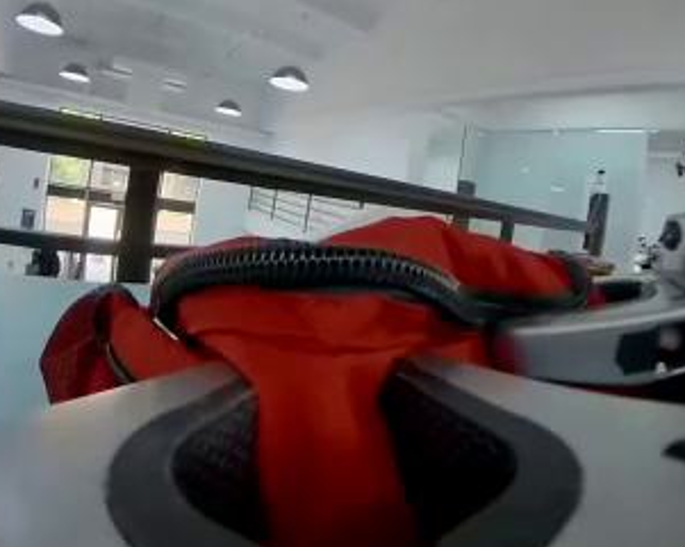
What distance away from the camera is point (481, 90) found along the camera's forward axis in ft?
10.919

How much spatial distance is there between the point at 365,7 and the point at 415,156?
7.676 feet

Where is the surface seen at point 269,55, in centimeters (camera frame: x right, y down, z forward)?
(-130.7, -375.5, 509.8)

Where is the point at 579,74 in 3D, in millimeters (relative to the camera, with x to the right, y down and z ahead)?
(2340, -1771, 2540)

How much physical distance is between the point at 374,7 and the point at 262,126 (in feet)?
12.314

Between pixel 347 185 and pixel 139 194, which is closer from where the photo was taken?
pixel 139 194

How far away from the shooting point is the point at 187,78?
5.412 m

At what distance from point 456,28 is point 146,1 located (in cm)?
441.9

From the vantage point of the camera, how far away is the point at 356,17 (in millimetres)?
4011

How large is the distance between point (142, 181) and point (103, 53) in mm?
6802

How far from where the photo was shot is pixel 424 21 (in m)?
3.564

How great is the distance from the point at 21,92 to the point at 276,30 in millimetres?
4970

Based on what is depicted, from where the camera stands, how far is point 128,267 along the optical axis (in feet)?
2.055

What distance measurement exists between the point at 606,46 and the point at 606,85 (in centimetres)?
38.8

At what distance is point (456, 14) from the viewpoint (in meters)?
3.234

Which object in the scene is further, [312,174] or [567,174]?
[567,174]

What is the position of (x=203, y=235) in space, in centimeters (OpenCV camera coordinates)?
(-326.4, -78.3, 775.4)

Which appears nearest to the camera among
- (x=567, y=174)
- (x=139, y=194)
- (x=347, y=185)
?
(x=139, y=194)

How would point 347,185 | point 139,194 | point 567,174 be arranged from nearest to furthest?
point 139,194, point 347,185, point 567,174

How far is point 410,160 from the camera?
461.7 cm

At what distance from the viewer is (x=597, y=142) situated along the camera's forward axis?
3.858m

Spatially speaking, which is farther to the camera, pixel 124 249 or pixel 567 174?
pixel 567 174

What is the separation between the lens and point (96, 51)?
178.62 inches
